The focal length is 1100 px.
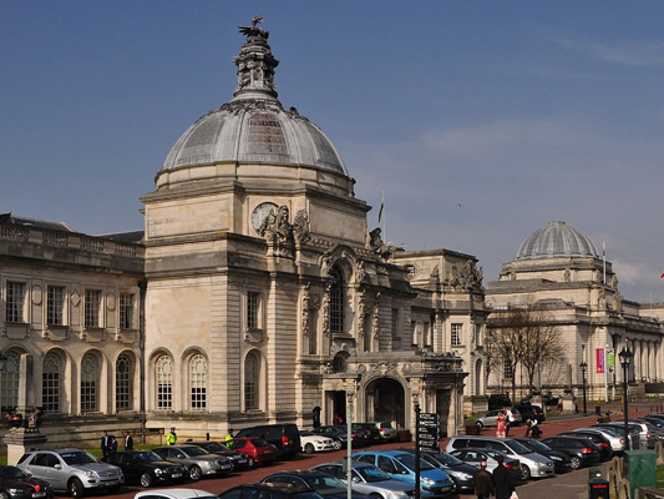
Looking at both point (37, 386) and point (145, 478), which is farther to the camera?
point (37, 386)

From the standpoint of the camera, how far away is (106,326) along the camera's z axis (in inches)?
2465

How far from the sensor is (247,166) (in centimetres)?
7097

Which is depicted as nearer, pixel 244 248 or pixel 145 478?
pixel 145 478

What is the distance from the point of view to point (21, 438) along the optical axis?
45329mm

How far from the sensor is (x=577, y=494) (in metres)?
38.9

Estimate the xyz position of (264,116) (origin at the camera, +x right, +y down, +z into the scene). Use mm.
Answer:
(-4517, -8908, 73616)

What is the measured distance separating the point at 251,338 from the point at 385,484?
29.6m

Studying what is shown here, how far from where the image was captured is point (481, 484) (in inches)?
1335

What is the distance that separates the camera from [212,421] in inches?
2417

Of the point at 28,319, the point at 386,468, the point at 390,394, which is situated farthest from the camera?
the point at 390,394

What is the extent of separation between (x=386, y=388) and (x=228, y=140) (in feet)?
63.1

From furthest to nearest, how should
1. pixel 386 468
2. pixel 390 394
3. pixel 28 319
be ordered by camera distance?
1. pixel 390 394
2. pixel 28 319
3. pixel 386 468

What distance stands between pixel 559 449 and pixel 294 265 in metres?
23.5

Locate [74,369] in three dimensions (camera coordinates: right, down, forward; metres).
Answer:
(-14.13, 6.59, 59.90)

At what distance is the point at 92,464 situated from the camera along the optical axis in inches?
1597

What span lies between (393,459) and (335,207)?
36215 mm

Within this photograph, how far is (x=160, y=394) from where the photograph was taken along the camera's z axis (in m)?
64.6

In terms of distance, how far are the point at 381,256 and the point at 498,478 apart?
46421mm

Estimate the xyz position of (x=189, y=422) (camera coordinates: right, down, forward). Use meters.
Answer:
(-8.08, 9.82, 62.33)

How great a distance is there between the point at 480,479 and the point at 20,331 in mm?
30732

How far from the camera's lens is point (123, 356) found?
63971 millimetres

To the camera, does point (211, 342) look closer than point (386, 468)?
No
